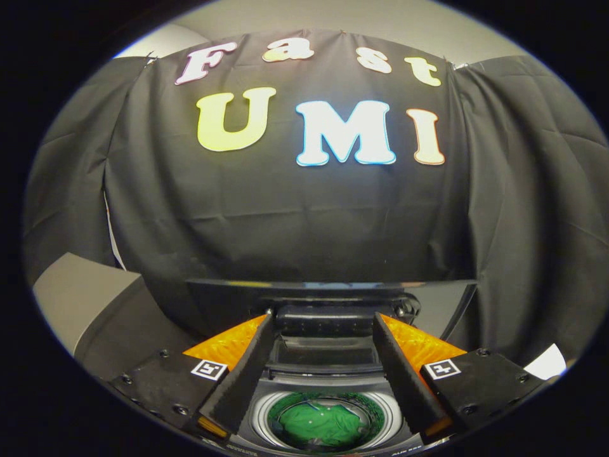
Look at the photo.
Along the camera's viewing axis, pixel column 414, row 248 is 81.6 centimeters out.
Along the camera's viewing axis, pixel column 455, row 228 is 74.3 centimeters out.
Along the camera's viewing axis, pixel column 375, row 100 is 65.8 centimeters out.
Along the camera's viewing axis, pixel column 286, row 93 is 66.6 centimeters out.
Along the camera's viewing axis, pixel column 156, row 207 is 70.7 centimeters out.
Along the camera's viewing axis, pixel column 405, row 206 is 76.3 centimeters out.
